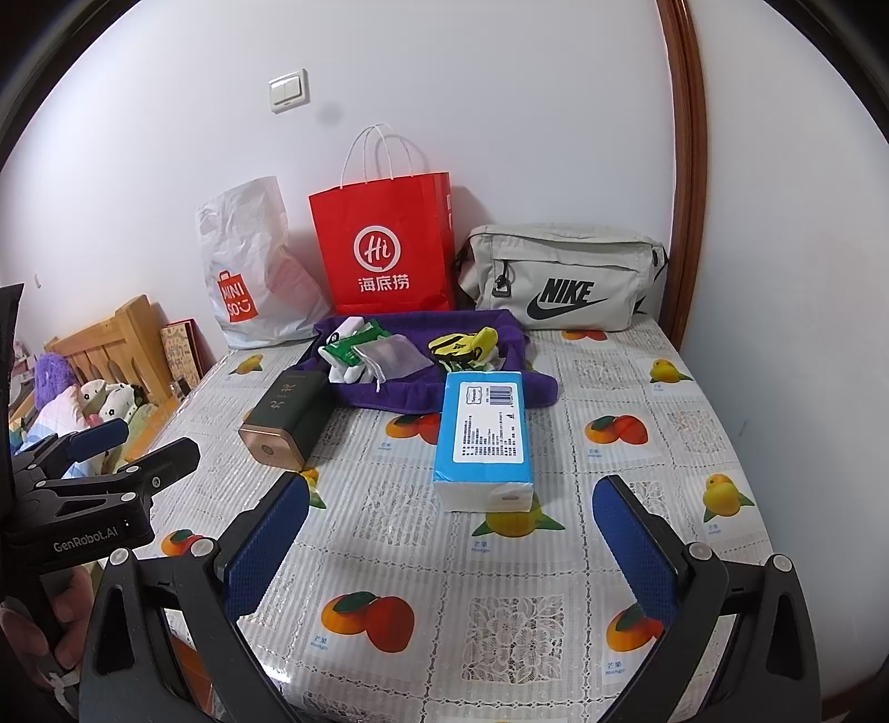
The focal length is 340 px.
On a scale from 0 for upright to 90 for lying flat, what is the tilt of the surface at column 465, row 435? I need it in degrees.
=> 89
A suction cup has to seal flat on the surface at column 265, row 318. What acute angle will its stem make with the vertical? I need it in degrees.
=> 77
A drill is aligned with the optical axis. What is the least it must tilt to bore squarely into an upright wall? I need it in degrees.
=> 33
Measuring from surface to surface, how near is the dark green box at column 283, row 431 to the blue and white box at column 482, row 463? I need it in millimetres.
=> 154
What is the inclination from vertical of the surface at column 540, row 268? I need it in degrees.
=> 26
